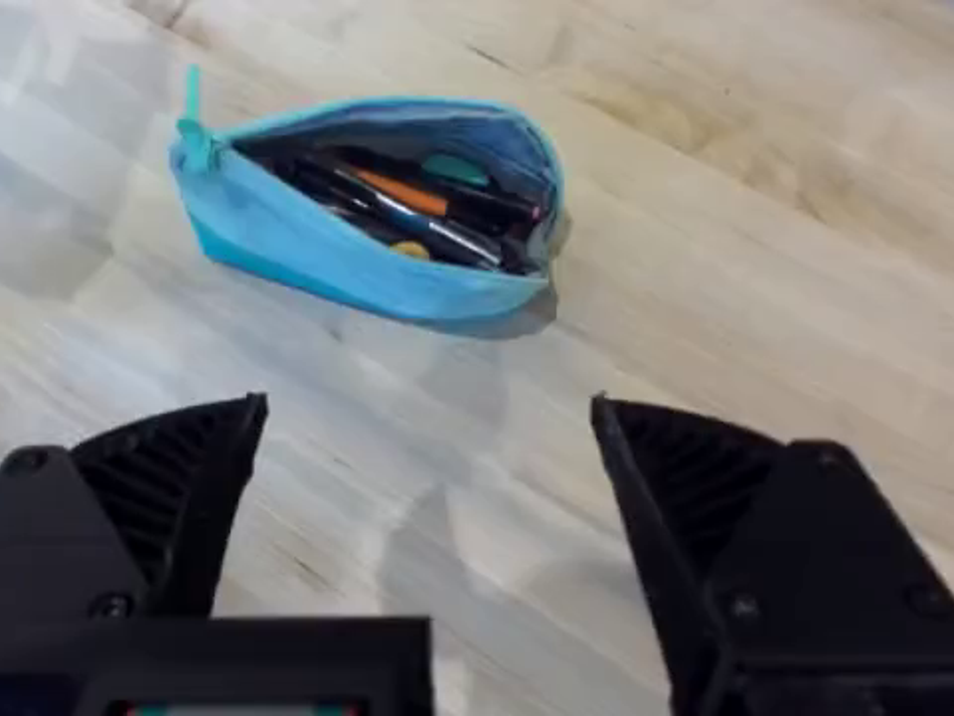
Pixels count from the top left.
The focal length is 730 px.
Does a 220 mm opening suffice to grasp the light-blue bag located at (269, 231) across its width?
yes
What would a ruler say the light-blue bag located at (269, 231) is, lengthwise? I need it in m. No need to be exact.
Roughly 0.22 m.
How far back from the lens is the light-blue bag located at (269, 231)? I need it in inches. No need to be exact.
That's 16 in.
